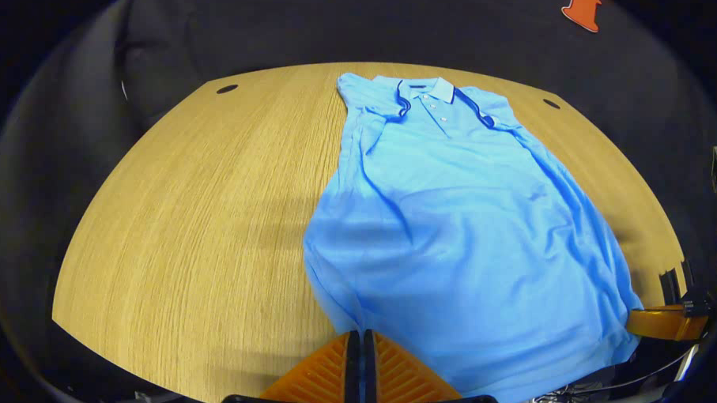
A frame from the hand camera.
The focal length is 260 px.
When the point at [428, 314] and the shirt at [455, 240] are compared by distance to the camera, the closer is the point at [428, 314].
The distance from the camera to the point at [547, 303] is 16.0 cm.
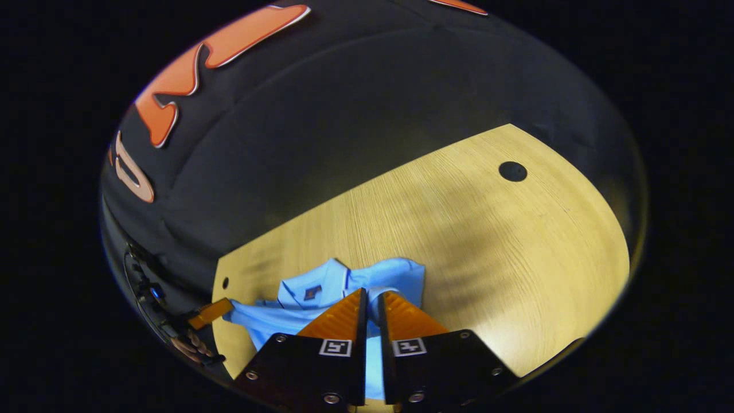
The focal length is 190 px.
When the point at [431, 123] and the point at [233, 140] are compared by distance to the camera, the closer is the point at [233, 140].
The distance from the camera to the collar at [321, 287] is 26.7 cm.
